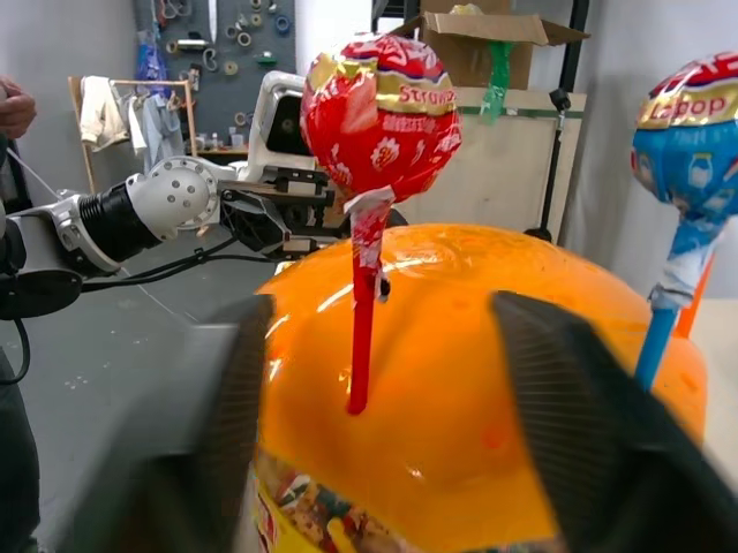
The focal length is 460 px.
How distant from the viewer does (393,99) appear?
0.289ft

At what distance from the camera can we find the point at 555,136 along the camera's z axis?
933 millimetres

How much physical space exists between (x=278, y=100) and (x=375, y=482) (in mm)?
215

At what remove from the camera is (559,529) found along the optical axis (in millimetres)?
72

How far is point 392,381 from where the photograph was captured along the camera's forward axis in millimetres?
113

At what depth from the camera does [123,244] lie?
0.325 m

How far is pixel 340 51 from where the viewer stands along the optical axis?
9.1cm

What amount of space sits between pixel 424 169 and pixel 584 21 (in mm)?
1335

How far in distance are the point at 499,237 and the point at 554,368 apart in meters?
0.104

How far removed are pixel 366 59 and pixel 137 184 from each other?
0.276 m

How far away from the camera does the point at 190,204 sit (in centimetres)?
31.1

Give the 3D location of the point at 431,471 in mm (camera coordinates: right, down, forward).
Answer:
(15, 44, 101)

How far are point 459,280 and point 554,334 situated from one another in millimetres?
62

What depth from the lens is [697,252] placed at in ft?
0.284

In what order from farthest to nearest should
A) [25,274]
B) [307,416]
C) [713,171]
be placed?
[25,274]
[307,416]
[713,171]

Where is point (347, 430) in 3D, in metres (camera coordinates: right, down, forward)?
(-0.004, 0.038, 0.111)

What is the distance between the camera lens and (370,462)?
0.107 m

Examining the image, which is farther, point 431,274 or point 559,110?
point 559,110

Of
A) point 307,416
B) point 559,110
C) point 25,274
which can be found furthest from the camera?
point 559,110

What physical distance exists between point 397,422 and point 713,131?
86 mm

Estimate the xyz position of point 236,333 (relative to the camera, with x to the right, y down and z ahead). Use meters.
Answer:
(-0.022, 0.010, 0.078)

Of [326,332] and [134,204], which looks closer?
[326,332]

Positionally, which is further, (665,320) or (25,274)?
(25,274)
